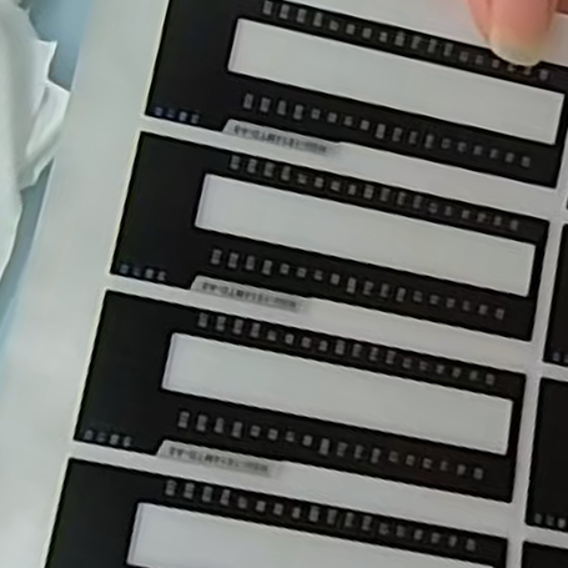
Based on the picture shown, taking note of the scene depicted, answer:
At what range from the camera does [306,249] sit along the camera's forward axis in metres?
0.196

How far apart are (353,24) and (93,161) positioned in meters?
0.061

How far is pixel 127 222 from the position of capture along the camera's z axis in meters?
0.190

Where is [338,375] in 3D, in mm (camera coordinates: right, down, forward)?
(11, 18, 195)

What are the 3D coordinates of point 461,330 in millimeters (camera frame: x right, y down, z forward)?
(36, 9, 201)

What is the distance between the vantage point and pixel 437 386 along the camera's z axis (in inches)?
7.84

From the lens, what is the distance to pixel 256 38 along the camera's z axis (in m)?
0.192

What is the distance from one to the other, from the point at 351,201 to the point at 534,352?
4.9 centimetres

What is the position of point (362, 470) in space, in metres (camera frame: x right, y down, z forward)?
(0.015, 0.036, 0.194)

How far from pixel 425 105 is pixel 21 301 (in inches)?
3.58

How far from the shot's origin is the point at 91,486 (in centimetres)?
18.4

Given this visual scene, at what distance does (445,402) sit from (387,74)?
68 mm

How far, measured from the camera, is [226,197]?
0.193 metres

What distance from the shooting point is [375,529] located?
0.633 ft

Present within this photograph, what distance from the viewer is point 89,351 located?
18.7 cm

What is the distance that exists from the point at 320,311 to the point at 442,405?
0.102 ft

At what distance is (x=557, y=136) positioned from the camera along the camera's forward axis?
0.669 ft

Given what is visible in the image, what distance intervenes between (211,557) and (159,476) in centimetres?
1.8
